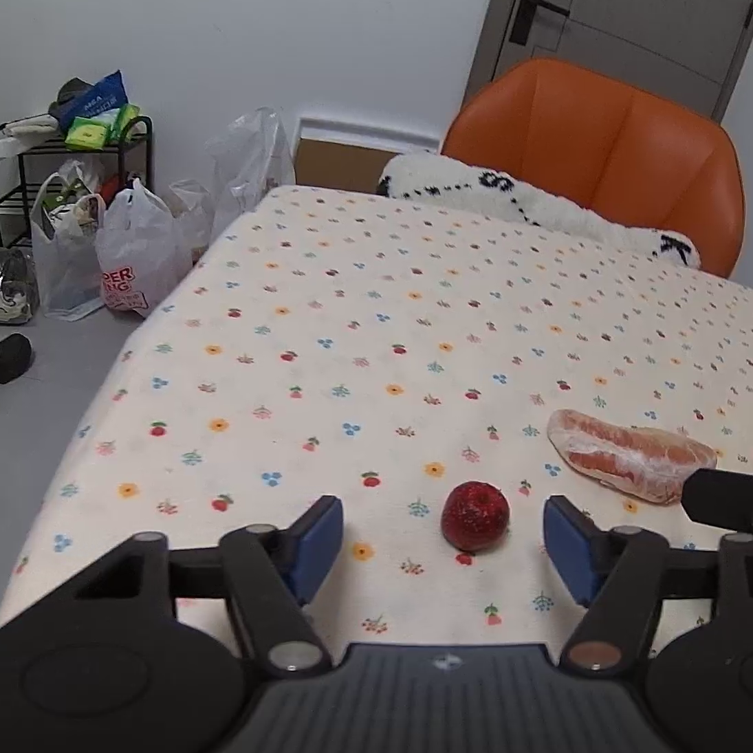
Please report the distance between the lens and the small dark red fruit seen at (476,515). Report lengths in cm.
Approximately 17cm
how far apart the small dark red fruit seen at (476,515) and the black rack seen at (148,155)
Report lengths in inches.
Approximately 69in
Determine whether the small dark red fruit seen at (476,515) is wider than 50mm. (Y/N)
N
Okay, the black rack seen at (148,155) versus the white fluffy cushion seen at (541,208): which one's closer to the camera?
The white fluffy cushion
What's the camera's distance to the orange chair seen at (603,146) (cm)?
Approximately 72cm
